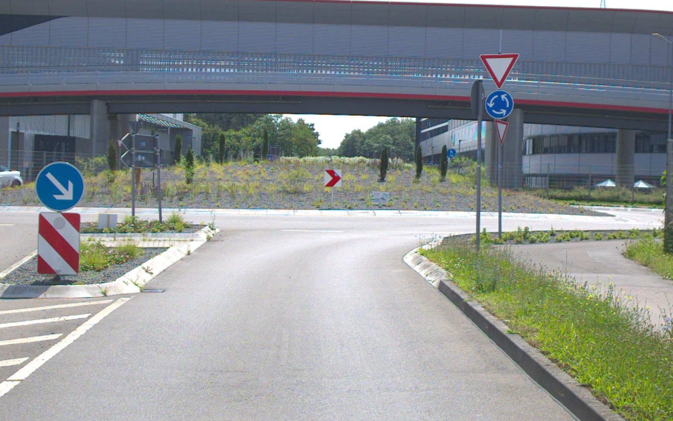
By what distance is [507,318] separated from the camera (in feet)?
45.8

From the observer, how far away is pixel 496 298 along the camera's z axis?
1550cm

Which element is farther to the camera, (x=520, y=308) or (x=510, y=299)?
(x=510, y=299)

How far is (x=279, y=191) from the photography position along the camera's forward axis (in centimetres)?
4690

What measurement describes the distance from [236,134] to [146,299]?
45169mm

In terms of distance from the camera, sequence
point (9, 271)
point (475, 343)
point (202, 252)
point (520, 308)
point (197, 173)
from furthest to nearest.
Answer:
point (197, 173)
point (202, 252)
point (9, 271)
point (520, 308)
point (475, 343)

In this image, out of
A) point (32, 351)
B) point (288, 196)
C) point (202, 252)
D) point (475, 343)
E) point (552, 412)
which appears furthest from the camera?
point (288, 196)

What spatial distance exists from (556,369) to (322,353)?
2442 millimetres

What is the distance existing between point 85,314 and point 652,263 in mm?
12515

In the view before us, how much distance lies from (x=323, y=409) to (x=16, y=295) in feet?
28.5

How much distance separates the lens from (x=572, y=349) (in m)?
11.4

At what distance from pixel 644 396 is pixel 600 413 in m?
0.35

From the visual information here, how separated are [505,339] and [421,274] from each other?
8.17 meters

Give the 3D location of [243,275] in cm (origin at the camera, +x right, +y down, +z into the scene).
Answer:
(-130, 90, 2063)

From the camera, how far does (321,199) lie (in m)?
45.1

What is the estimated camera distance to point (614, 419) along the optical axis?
8486mm

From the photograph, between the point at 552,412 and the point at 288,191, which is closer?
the point at 552,412

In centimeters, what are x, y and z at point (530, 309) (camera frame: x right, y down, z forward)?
(188, 95, 1433)

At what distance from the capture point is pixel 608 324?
41.5ft

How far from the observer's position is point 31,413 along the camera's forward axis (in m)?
9.22

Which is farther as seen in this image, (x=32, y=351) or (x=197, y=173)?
(x=197, y=173)

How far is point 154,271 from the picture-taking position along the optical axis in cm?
1995

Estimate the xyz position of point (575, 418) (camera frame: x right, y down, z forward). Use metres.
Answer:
(1.49, 1.29, 9.25)
